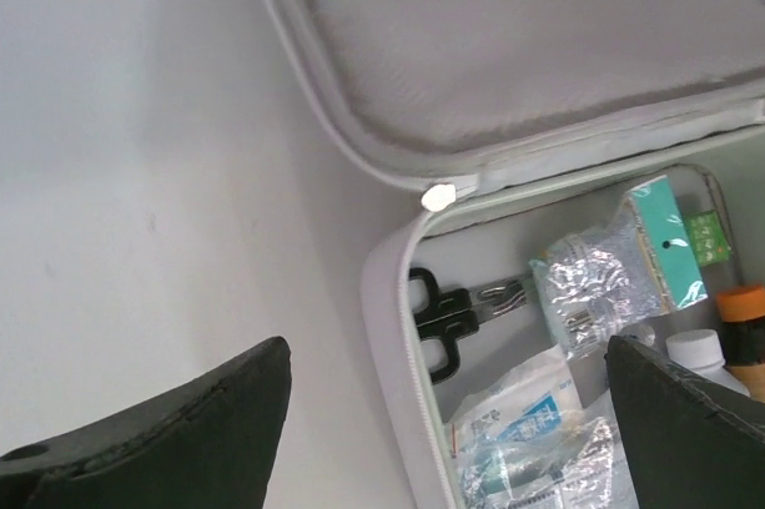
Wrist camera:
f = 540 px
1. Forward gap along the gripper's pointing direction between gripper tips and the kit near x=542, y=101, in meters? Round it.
Estimated 0.12 m.
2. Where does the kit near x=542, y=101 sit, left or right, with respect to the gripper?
I'd say right.
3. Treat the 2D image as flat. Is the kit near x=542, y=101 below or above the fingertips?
The kit near x=542, y=101 appears above the fingertips in the 2D image.
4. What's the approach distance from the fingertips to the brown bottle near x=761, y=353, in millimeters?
The brown bottle near x=761, y=353: 87 mm.
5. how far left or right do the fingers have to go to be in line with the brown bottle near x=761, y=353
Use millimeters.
182 mm right to line up with the brown bottle near x=761, y=353.
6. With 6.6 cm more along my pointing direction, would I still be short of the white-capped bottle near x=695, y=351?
Yes
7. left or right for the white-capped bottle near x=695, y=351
Confirmed: right.
